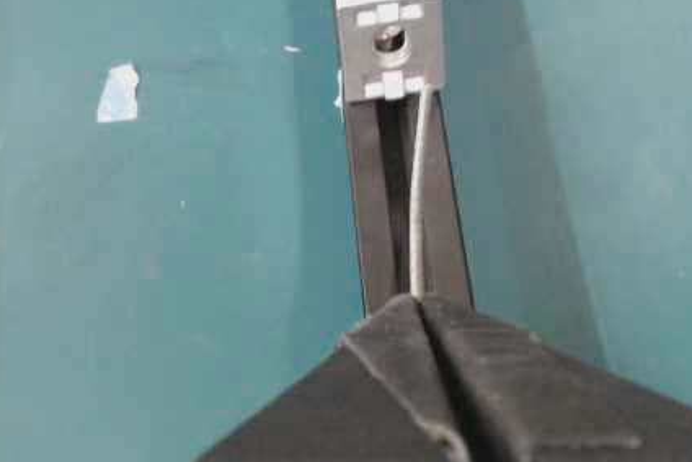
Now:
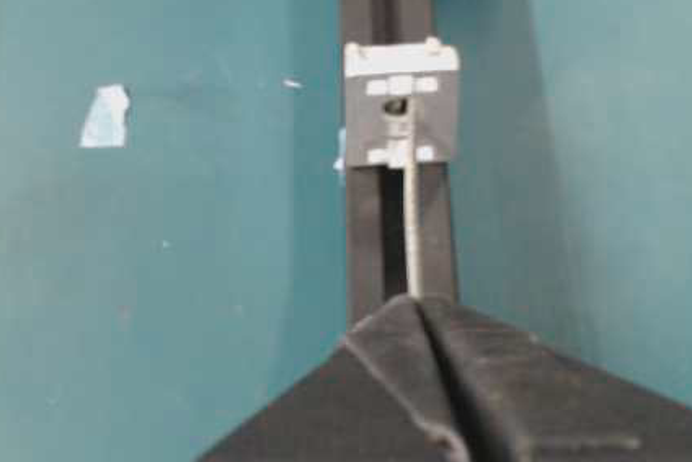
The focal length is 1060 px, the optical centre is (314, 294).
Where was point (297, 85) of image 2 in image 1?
[297, 50]
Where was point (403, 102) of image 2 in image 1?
[394, 39]
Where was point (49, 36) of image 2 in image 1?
[60, 26]
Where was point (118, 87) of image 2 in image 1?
[128, 65]
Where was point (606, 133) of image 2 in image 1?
[591, 68]
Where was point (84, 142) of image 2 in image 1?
[100, 118]
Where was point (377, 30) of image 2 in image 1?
out of view
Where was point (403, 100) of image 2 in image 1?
[394, 37]
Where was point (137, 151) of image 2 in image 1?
[151, 122]
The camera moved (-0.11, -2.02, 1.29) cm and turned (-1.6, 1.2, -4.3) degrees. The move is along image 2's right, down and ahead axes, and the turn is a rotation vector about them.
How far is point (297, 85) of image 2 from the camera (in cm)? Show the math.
In image 1: (297, 50)
Lens distortion: small
Without the rotation = (297, 50) rotated by (1.6, -1.2, 4.3) degrees = (294, 17)
Parallax in y = 17 - 85 = -68 px
Pixels from centre = 17 - 294 = -277 px
Depth = (focal length × move down - pixels from centre × move ahead) / parallax = (1060 × (-2.02) - (-277) × 1.29) / (-68) = (-2141.2 - (-357.33)) / (-68) = -1783.87 / (-68) = 26.2 cm
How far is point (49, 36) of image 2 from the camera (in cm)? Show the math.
In image 1: (60, 26)
Lens distortion: small
Without the rotation = (60, 26) rotated by (1.6, -1.2, 4.3) degrees = (57, -27)
Parallax in y = -27 - 36 = -63 px
Pixels from centre = -27 - 294 = -321 px
Depth = (focal length × move down - pixels from centre × move ahead) / parallax = (1060 × (-2.02) - (-321) × 1.29) / (-63) = (-2141.2 - (-414.09)) / (-63) = -1727.11 / (-63) = 27.4 cm
